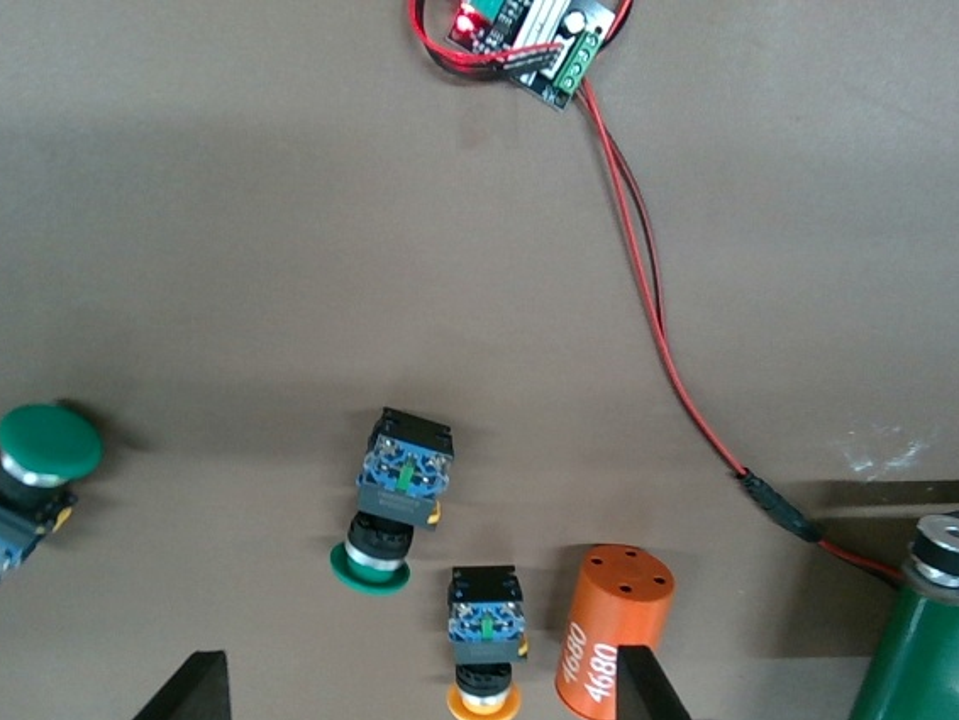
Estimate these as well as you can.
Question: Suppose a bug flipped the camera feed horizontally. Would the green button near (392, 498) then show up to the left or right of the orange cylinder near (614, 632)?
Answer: right

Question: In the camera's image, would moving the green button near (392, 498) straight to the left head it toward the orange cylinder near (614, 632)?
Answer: no

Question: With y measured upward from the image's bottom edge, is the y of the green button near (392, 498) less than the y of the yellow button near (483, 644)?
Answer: no

